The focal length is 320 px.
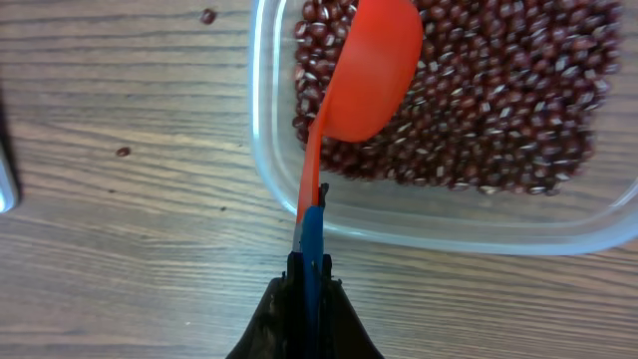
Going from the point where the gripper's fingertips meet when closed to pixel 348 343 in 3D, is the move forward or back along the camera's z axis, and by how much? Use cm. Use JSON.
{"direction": "back", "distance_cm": 3.6}

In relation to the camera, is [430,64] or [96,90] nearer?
[430,64]

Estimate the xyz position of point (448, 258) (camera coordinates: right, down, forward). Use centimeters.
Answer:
(8.5, 5.2, 20.7)

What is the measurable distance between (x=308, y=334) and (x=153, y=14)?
0.623 feet

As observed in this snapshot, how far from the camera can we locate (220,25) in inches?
7.07

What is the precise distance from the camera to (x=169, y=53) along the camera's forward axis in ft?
0.611

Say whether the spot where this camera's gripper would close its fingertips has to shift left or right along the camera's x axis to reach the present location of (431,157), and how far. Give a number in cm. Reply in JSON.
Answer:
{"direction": "right", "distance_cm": 5.6}

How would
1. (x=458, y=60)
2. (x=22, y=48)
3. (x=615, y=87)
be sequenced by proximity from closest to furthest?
1. (x=458, y=60)
2. (x=615, y=87)
3. (x=22, y=48)

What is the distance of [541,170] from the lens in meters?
0.150

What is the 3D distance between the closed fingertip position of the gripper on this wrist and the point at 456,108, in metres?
0.111

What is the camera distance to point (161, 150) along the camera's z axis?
203 mm

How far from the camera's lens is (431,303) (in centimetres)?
21.7

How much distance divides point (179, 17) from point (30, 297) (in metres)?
0.240

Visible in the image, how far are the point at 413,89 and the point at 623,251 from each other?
0.172m

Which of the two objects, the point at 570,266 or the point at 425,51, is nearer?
the point at 425,51

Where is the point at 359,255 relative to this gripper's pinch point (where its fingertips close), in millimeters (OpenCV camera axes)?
(28, 16, 117)

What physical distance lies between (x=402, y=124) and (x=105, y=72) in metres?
0.176

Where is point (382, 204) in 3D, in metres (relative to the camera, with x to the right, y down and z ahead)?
(0.041, 0.017, 0.201)

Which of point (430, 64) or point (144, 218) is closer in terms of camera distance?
point (430, 64)

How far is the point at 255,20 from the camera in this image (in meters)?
0.177

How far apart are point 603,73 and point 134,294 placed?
0.304 metres

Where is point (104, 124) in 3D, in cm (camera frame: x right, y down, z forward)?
(-13.3, -3.4, 20.2)

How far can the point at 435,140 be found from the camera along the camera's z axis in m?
0.157

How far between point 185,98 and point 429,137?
0.140 m

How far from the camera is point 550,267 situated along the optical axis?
0.203 meters

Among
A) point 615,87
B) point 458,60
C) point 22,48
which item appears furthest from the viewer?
point 22,48

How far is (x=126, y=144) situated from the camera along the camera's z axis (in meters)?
0.204
